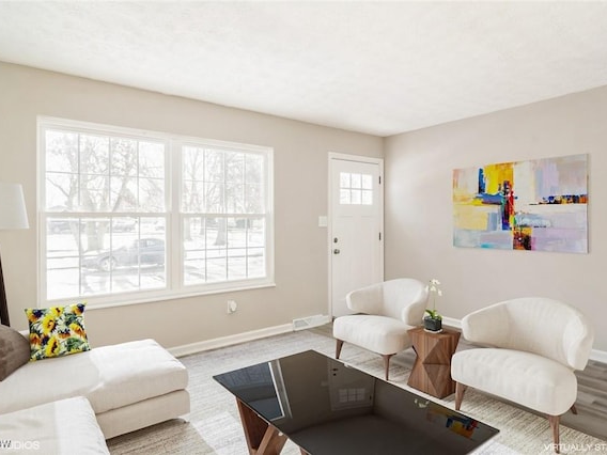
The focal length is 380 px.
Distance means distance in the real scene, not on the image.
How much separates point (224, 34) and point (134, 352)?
2172 mm

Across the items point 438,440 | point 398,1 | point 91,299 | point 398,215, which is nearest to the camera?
point 438,440

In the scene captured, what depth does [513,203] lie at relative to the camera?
413 centimetres

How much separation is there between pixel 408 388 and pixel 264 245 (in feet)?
7.02

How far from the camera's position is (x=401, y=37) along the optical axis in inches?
99.3

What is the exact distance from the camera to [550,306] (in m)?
2.67

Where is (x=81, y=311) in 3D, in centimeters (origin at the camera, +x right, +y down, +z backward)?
(-155, 58, -261)

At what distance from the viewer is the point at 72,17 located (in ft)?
7.30

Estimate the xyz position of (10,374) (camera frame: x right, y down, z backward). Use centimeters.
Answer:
(-166, 83, -211)

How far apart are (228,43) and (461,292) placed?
3.78 metres

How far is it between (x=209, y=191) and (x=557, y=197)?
346 cm

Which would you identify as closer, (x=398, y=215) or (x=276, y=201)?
(x=276, y=201)

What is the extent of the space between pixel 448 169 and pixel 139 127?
3532mm

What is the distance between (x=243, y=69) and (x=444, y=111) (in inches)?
93.8

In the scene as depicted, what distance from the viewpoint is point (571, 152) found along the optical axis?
12.3ft

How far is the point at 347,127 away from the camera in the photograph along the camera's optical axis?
4.94m

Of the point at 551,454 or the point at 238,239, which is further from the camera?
the point at 238,239

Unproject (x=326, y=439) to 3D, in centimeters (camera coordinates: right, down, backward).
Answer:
(9, 87, -157)

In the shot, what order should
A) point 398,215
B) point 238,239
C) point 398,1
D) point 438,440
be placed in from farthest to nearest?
point 398,215 > point 238,239 > point 398,1 > point 438,440

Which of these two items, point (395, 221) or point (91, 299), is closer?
point (91, 299)

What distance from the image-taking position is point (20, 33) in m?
2.41

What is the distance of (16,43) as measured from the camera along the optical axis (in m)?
2.53

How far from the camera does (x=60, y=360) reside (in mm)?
2352
